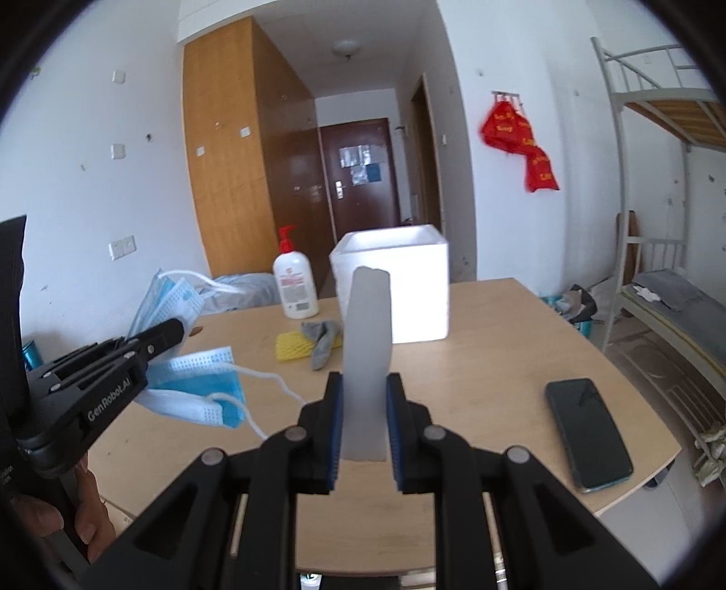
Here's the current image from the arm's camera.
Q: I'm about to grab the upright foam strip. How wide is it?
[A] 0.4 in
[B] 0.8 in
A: B
